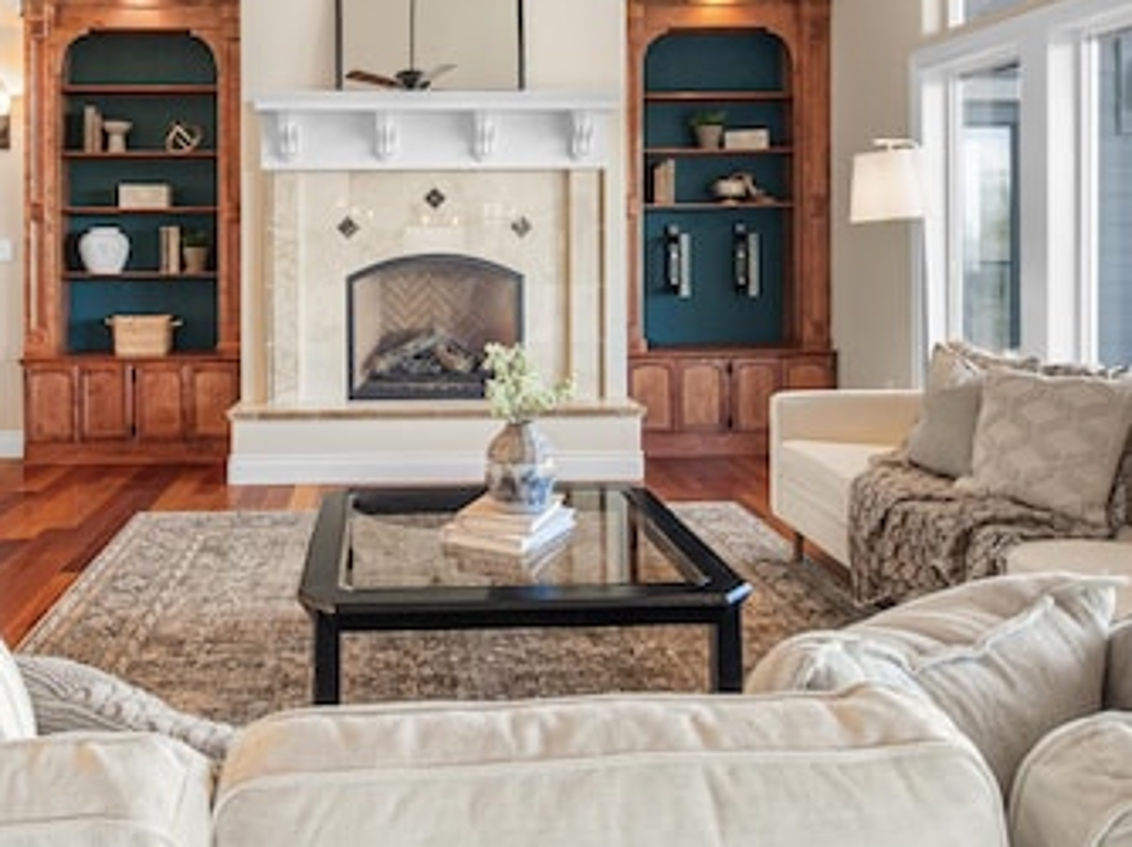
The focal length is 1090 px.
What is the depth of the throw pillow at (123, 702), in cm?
122.2
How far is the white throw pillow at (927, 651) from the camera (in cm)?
106.1
